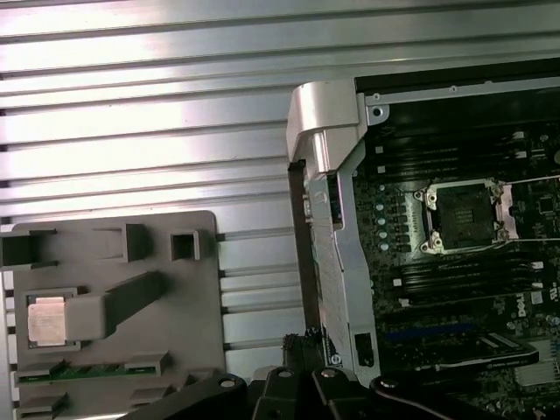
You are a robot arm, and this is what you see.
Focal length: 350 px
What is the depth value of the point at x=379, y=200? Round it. 36 cm
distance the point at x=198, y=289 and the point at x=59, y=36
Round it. 32 cm
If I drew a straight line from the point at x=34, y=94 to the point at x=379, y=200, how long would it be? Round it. 40 cm
